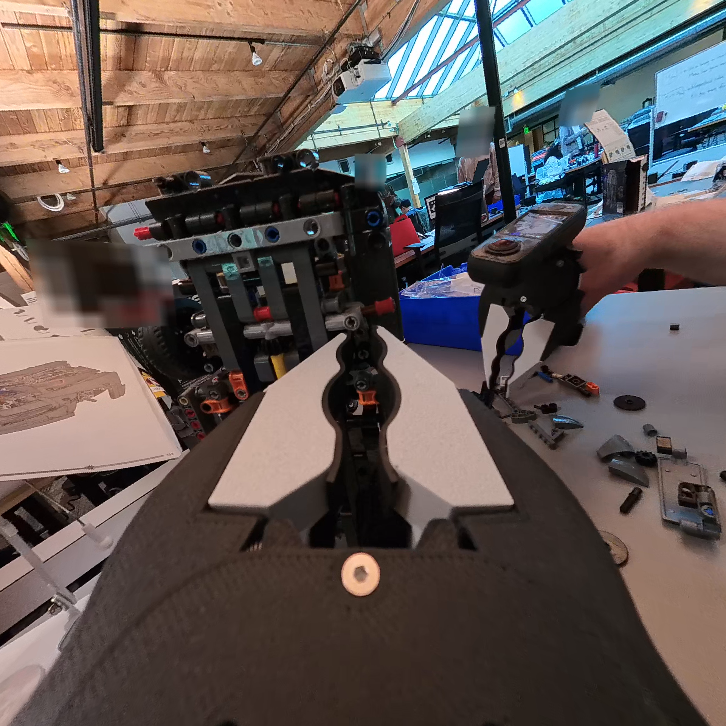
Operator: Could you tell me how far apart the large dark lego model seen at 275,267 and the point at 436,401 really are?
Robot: Approximately 8.6 cm.
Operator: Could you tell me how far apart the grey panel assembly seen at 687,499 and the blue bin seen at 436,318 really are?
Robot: Approximately 38.7 cm.
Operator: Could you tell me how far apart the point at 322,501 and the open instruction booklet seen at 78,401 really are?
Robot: Approximately 33.2 cm.
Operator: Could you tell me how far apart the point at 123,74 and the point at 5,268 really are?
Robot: Approximately 367.5 cm.
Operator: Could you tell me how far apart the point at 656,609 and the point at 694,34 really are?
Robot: Approximately 720.7 cm.
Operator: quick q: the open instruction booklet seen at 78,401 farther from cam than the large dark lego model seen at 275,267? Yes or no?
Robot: Yes.
